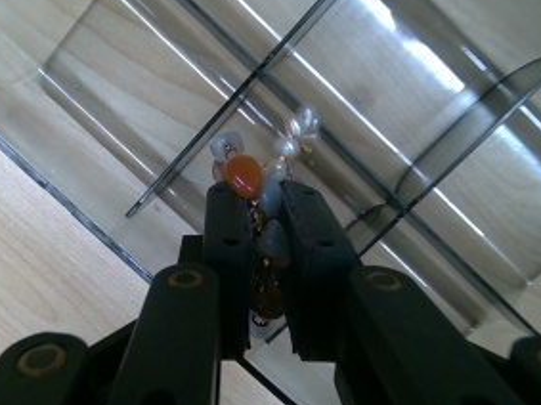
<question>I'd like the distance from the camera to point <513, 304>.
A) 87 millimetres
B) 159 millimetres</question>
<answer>B) 159 millimetres</answer>
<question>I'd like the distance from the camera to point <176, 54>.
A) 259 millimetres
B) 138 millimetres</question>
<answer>B) 138 millimetres</answer>
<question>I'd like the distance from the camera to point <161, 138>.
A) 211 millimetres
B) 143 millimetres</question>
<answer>B) 143 millimetres</answer>
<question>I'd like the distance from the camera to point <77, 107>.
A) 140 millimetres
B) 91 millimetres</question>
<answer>A) 140 millimetres</answer>
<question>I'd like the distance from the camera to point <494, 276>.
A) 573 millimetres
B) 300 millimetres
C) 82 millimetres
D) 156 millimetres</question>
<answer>D) 156 millimetres</answer>
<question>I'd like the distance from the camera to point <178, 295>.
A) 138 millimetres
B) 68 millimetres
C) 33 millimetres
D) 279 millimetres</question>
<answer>B) 68 millimetres</answer>
